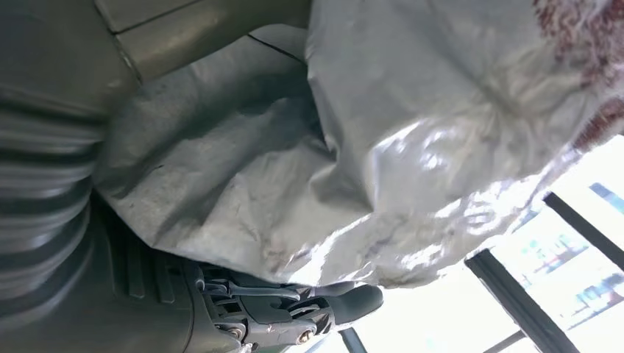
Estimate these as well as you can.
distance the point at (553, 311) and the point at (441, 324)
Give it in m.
approximately 0.73 metres

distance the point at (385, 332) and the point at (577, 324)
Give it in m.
approximately 1.28 metres

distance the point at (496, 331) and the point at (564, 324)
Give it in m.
approximately 0.40 metres

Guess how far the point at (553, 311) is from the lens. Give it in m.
approximately 2.09 metres

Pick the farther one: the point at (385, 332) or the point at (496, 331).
the point at (385, 332)

